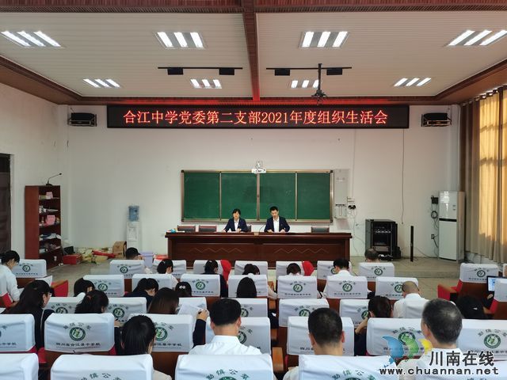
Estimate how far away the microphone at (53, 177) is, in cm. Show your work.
Edge pixels: (59, 172), (47, 185)
Actual size across the view ≈ 38.7 cm
Apparent size = √((59 − 47)² + (185 − 172)²) = 18 px
Focal length ≈ 380 px
Depth = focal length × actual size ÷ apparent size = 380 × 38.7 ÷ 18 = 817.0 cm
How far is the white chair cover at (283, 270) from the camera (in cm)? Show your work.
Edge pixels: (275, 269), (302, 267)
Actual size across the view ≈ 35.2 cm
Apparent size = √((302 − 275)² + (269 − 267)²) = 27 px
Depth = focal length × actual size ÷ apparent size = 380 × 35.2 ÷ 27 = 495.4 cm
